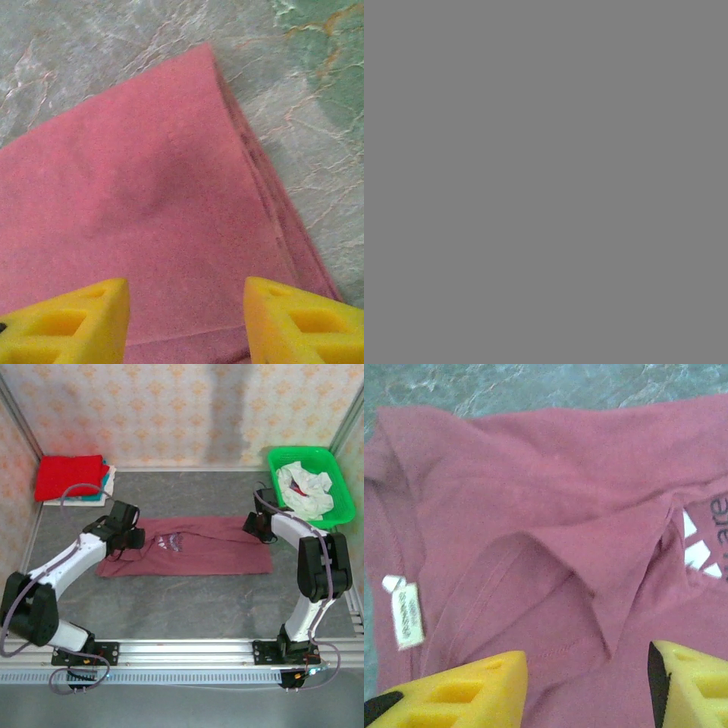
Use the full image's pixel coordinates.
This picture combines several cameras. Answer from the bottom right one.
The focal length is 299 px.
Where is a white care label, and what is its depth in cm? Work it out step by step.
Position in the image: (408, 615)
Endpoints: (397, 576), (414, 646)
Apparent span = sqrt((414 - 397)^2 + (646 - 576)^2) = 72 px
Real span ≈ 4.8 cm
Depth = focal length * real span / apparent span = 299 * 4.8 / 72 = 19.9 cm
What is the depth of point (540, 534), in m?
0.189
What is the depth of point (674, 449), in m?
0.220
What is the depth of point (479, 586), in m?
0.203
